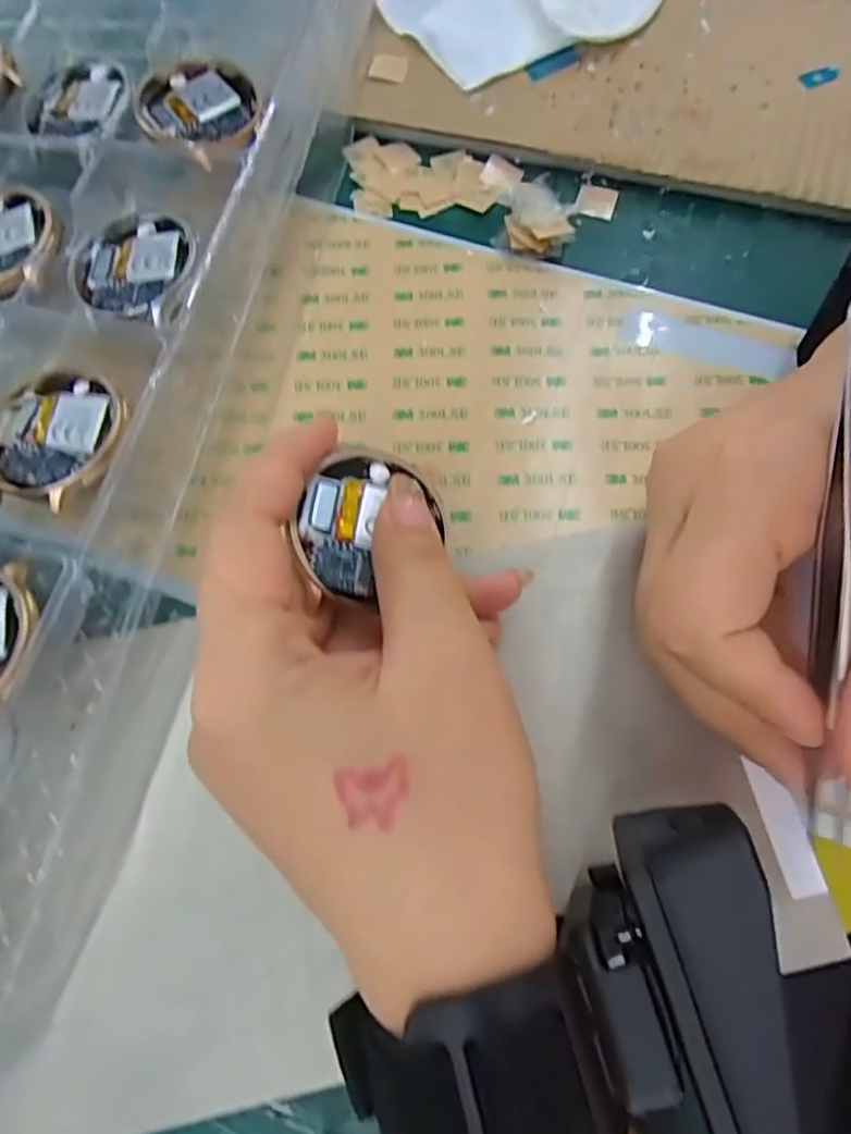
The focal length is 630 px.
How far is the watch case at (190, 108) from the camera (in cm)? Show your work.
Edges: (135, 113), (261, 113)
Actual size: about 4.6 cm
Apparent size = 261 - 135 = 126 px
Depth = focal length * actual size / apparent size = 630 * 4.6 / 126 = 23.0 cm
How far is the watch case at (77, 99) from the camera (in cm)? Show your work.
Edges: (36, 99), (122, 99)
Actual size: about 3.3 cm
Apparent size = 122 - 36 = 86 px
Depth = focal length * actual size / apparent size = 630 * 3.3 / 86 = 24.2 cm
